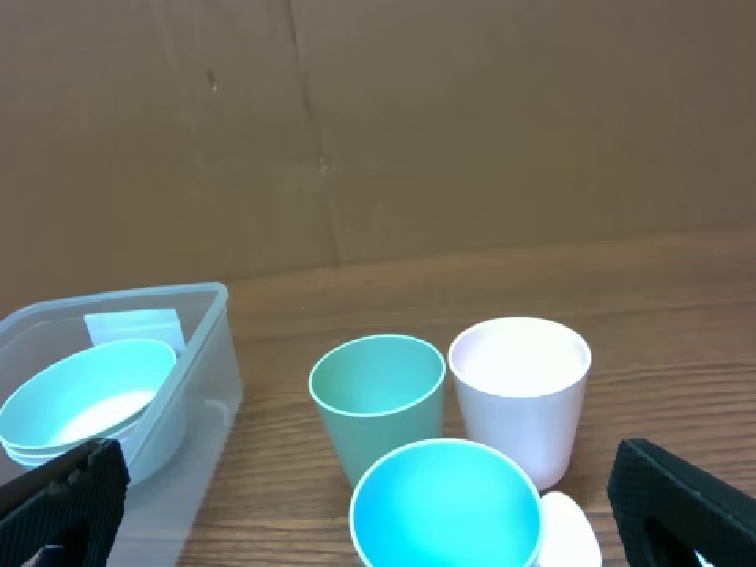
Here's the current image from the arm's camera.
fingertip-to-teal bowl near <444, 512> displacement: 3.9 cm right; 12.9 cm down; 10.3 cm forward.
TCP advance needed to reach the teal cup near <377, 377>: 20.4 cm.
TCP lateral offset to the teal cup near <377, 377>: 0.9 cm right.
